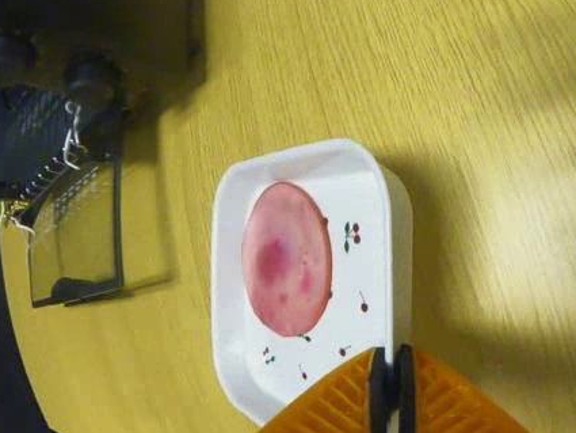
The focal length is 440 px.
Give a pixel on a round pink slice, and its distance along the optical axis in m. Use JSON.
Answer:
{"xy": [286, 258], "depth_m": 0.220}

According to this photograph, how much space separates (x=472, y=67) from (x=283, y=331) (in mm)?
172

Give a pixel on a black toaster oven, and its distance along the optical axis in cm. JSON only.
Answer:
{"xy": [63, 25], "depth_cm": 21.9}

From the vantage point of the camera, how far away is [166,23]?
28.7cm

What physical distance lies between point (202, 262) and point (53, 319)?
0.366m

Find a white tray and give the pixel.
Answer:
(374, 220)

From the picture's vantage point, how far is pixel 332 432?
9.9cm

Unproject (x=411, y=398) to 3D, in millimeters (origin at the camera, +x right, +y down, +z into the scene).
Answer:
(31, 59, 111)

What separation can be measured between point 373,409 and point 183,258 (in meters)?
0.230

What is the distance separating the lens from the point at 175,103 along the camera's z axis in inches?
13.45

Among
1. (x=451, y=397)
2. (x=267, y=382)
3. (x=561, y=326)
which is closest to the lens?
(x=451, y=397)

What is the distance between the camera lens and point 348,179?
0.197 meters

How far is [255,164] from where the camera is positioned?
0.223 meters

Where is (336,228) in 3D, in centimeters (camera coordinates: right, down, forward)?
(2.2, 0.6, 20.1)

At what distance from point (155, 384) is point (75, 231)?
0.667 feet

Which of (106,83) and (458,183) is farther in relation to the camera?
(106,83)

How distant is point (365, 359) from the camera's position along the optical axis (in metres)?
0.139

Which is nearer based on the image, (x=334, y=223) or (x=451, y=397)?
(x=451, y=397)

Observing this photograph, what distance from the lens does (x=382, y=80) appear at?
20.8 cm

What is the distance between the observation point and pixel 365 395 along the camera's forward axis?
117mm
